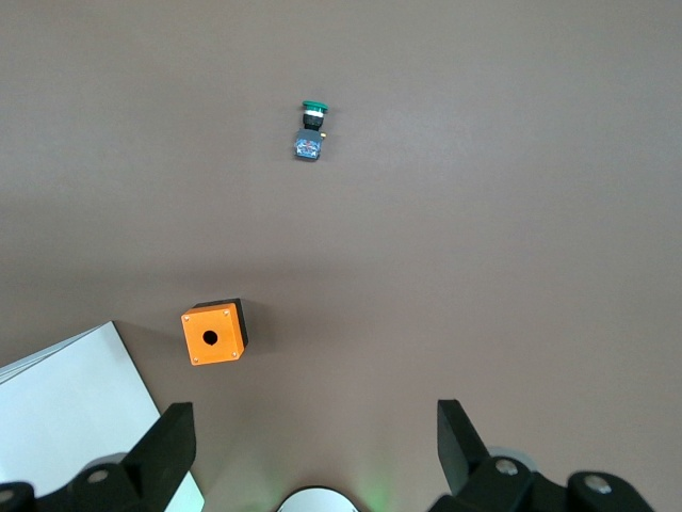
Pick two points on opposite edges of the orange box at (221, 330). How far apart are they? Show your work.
Physical size ~ 8.5 cm
Endpoints: (185, 337), (244, 326)
Apparent size = sqrt((244 - 185)**2 + (337 - 326)**2) = 60 px
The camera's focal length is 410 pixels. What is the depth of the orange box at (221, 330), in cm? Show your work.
Distance from the camera = focal length * physical size / apparent size = 410 * 8.5 / 60 = 58.1 cm
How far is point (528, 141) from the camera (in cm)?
60.8
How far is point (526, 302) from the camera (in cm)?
64.9
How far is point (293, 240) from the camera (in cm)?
63.5
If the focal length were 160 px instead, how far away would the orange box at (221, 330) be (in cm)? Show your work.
Distance from the camera = focal length * physical size / apparent size = 160 * 8.5 / 60 = 22.7 cm
